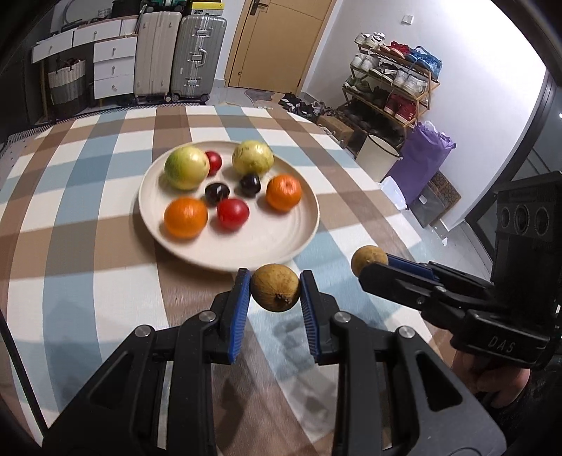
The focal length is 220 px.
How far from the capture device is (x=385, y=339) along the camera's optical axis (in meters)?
0.065

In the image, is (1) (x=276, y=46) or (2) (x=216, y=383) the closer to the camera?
(2) (x=216, y=383)

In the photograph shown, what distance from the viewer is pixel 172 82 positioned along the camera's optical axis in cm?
122.5

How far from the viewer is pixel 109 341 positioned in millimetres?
106

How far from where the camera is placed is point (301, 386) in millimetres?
133

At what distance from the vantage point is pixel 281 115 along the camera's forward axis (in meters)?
0.479

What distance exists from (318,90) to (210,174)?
90.46 inches

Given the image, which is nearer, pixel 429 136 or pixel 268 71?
pixel 429 136

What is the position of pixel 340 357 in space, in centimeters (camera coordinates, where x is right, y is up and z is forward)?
(2.3, -4.8, 6.2)

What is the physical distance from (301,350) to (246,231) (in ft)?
0.414

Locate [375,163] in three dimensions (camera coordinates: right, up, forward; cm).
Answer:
(58.0, 32.6, 113.4)

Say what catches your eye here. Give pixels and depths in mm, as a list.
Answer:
- cream plate (274,239): 223 mm
- small brown round fruit (276,288): 106 mm
- shoe rack (393,81): 1027 mm
- purple bag (422,161): 1027 mm

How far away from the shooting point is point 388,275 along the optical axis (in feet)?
0.448

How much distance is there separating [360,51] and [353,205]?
1.643 metres

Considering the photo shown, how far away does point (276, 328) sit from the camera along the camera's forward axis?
16.2 centimetres

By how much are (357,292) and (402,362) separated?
0.167 meters

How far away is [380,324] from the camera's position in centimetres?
18.8

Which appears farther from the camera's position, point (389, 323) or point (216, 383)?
point (389, 323)
